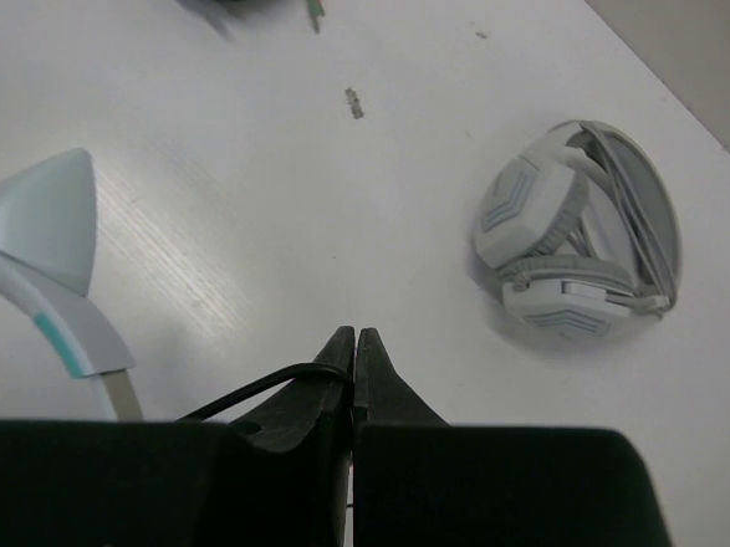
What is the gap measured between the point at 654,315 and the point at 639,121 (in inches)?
9.54

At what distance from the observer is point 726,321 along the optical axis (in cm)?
50.1

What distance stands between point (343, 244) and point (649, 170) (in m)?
0.300

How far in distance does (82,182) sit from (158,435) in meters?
0.165

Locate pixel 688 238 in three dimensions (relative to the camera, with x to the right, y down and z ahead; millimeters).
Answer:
(347, -38, 511)

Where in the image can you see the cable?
[266, 384]

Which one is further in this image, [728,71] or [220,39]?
[728,71]

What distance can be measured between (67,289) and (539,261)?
0.306 m

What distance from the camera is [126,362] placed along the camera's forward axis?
164 mm

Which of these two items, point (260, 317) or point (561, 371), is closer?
point (260, 317)

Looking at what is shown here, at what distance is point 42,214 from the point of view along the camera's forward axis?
15.7 centimetres

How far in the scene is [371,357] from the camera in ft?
0.374

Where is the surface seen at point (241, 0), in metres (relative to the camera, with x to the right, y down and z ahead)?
(-0.111, -0.247, 0.441)

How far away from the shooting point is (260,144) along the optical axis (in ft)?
1.371

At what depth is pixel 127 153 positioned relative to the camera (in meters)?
0.390

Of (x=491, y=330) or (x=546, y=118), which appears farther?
(x=546, y=118)

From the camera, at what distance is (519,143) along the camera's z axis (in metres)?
0.482

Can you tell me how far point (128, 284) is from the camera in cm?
37.0
